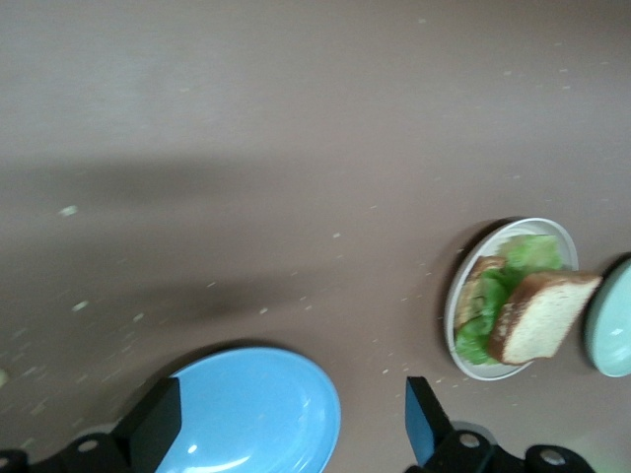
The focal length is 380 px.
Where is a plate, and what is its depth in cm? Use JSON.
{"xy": [491, 372], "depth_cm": 45.5}
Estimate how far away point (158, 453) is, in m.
0.13
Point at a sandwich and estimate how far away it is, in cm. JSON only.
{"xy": [527, 313], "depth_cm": 35.8}
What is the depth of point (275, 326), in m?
0.34
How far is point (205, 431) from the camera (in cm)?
33.7
